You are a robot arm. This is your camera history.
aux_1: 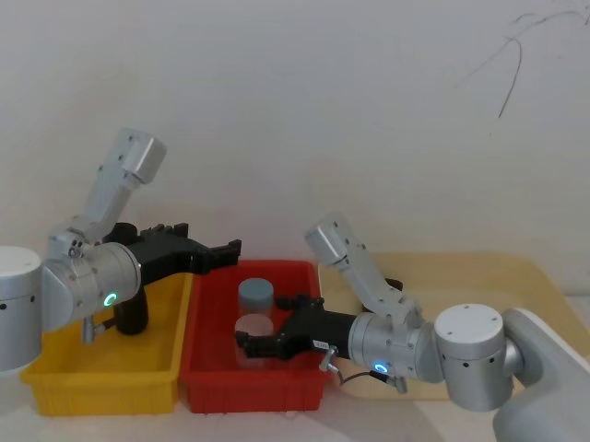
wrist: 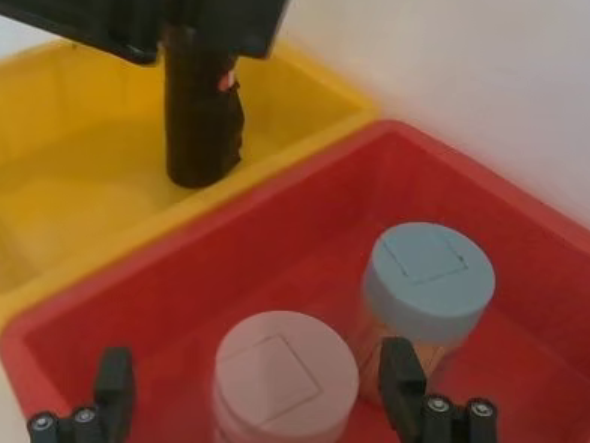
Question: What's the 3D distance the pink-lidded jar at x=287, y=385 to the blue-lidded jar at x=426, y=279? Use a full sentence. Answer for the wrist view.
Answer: As the crow flies, the pink-lidded jar at x=287, y=385 to the blue-lidded jar at x=426, y=279 is 7.6 cm.

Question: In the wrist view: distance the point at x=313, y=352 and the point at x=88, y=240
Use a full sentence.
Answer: Going straight from the point at x=313, y=352 to the point at x=88, y=240 covers 18.5 cm.

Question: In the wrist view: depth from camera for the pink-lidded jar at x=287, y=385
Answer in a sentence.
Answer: The distance between the camera and the pink-lidded jar at x=287, y=385 comes out to 20.0 cm.

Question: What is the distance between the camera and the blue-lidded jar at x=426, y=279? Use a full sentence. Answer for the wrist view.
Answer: The range from the camera to the blue-lidded jar at x=426, y=279 is 24.3 cm.

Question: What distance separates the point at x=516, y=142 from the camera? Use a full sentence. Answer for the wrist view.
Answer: The z-distance from the camera to the point at x=516, y=142 is 32.7 cm.

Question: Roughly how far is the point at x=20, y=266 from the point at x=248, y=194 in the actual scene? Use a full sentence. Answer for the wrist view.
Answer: distance from the point at x=20, y=266 to the point at x=248, y=194 is roughly 14.2 cm

